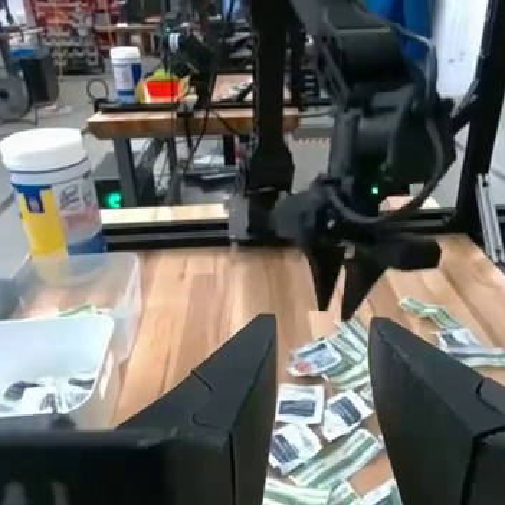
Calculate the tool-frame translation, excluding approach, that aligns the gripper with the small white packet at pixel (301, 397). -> right: 0.002 meters, down: 0.249 meters
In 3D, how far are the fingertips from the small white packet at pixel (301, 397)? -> ~0.407 meters
